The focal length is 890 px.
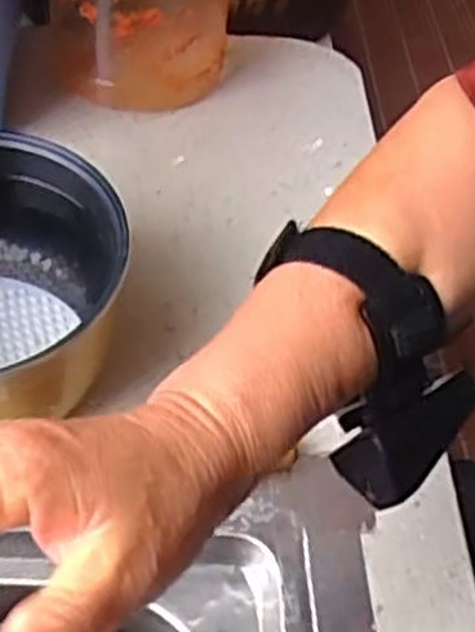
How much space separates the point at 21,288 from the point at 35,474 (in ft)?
0.925

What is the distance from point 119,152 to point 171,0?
0.128 m

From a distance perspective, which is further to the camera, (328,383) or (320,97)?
(320,97)

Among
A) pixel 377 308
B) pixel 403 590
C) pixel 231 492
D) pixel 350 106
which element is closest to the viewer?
pixel 231 492

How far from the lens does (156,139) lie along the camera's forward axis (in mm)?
711

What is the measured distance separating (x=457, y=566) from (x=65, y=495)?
31.2 cm

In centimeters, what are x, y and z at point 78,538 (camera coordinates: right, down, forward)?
(-4.9, 6.7, 27.8)

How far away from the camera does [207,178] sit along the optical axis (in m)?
0.689

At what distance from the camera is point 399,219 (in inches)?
14.23

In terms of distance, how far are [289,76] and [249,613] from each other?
46.3 centimetres

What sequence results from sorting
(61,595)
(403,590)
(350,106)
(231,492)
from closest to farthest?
(61,595), (231,492), (403,590), (350,106)

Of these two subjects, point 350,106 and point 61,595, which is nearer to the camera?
point 61,595

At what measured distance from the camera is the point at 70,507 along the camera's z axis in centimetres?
27.4

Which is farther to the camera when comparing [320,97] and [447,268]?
[320,97]

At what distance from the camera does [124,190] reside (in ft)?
2.216

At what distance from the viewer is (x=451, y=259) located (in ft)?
1.210

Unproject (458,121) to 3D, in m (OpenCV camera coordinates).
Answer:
(0.094, -0.083, 0.379)

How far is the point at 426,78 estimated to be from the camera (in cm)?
243.8

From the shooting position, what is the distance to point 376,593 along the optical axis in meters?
0.505

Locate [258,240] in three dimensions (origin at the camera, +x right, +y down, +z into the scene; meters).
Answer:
(0.016, -0.057, 0.657)

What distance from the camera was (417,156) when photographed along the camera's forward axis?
0.376 meters

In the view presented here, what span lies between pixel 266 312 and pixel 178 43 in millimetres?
402

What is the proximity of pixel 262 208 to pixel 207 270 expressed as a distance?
7.5 cm
